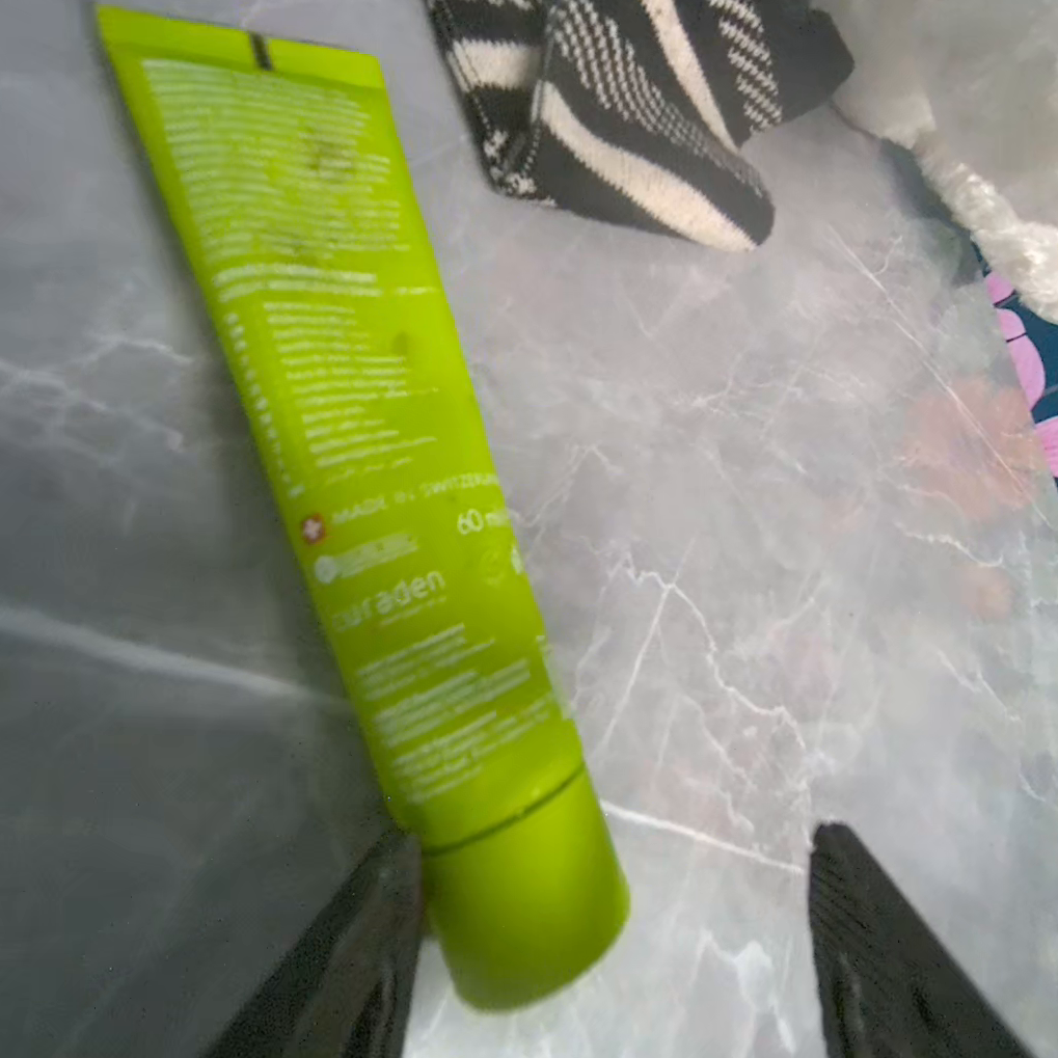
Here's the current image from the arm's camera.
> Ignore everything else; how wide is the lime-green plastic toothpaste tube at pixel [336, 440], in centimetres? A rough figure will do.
Approximately 3 cm
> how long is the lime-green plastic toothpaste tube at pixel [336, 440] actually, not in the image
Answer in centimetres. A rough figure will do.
Approximately 15 cm
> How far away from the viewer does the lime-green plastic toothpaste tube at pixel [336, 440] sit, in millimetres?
Approximately 100 mm
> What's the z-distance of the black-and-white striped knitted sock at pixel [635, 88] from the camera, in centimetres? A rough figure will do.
Approximately 17 cm
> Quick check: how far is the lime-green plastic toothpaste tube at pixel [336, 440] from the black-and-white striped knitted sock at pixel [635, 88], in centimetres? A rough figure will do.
Approximately 12 cm
